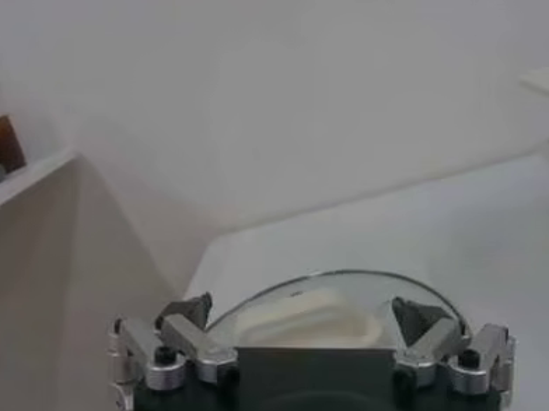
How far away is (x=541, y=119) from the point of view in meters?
0.625

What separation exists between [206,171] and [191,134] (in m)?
0.062

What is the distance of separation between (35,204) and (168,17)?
0.402 meters

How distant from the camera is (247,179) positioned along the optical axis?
72.2cm

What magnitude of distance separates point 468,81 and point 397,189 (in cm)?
18.0

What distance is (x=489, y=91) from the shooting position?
620 millimetres

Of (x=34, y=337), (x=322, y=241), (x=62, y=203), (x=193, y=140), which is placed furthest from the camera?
(x=34, y=337)

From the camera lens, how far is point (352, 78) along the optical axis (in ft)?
2.096

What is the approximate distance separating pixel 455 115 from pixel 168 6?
430 millimetres

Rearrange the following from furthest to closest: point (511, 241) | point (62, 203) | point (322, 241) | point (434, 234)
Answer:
point (62, 203) → point (322, 241) → point (434, 234) → point (511, 241)

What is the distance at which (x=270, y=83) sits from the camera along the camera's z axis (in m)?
0.657

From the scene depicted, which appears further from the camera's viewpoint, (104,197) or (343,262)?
(104,197)

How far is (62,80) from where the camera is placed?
700 mm

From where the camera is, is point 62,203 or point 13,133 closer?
point 13,133

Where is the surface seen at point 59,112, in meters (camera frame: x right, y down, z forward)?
(-0.336, -0.146, 0.722)

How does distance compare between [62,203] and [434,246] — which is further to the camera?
[62,203]

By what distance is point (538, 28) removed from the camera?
58.2 cm

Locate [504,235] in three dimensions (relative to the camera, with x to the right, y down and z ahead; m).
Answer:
(0.250, 0.032, 0.492)

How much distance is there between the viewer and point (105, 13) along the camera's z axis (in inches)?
25.63

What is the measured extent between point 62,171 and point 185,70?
10.97 inches

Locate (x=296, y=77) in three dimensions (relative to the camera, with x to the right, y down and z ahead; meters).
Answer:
(0.031, -0.182, 0.649)

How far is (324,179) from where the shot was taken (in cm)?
70.4

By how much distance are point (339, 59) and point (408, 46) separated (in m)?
0.094
